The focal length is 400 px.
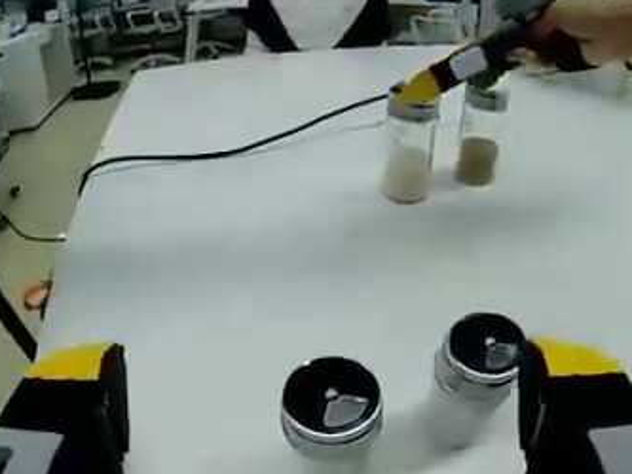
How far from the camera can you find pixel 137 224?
40.3 cm

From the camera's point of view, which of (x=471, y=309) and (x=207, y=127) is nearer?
(x=471, y=309)

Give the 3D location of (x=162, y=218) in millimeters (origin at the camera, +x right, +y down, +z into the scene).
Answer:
(-167, -16, 414)

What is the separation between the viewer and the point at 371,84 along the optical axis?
79.0cm

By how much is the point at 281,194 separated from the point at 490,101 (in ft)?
0.85

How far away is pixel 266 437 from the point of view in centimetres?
22.9

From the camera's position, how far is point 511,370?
16.6cm

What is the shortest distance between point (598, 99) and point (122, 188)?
1027 mm

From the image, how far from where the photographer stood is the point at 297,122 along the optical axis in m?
0.62

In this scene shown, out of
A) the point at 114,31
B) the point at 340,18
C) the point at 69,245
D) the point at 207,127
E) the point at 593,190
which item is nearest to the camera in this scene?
the point at 69,245

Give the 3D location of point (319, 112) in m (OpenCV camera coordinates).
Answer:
(0.006, -0.209, 0.651)

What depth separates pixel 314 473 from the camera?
0.604 ft

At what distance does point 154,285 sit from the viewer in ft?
1.10

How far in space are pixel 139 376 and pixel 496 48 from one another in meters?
0.37

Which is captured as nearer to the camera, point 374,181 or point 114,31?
point 374,181

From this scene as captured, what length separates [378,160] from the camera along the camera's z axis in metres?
0.51

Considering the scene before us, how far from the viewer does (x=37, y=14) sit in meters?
3.54

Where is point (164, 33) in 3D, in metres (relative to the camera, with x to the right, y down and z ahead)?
(-1.607, -2.052, 3.530)

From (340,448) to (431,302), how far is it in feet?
0.62

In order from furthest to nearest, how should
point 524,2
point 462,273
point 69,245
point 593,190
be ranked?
point 593,190 > point 69,245 > point 462,273 > point 524,2

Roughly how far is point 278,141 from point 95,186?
26.6 cm

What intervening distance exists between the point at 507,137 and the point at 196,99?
22.77 inches

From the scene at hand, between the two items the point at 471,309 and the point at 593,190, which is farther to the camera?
the point at 593,190
